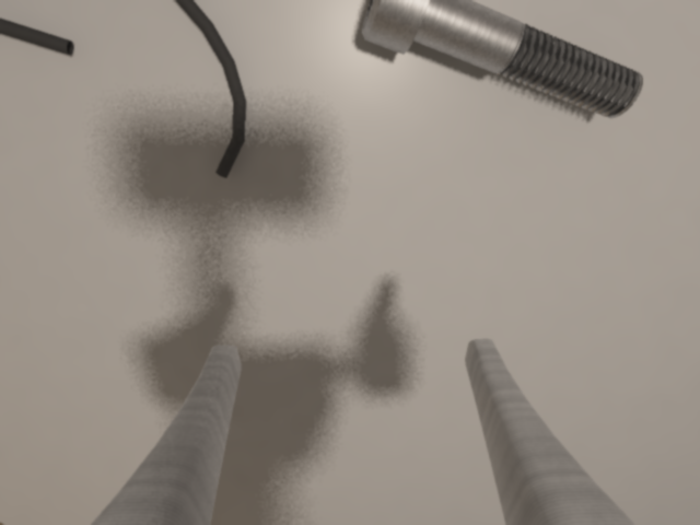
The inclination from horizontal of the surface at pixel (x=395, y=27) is 41 deg.
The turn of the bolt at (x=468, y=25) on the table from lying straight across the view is 18 deg.
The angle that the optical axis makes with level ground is 67 deg.
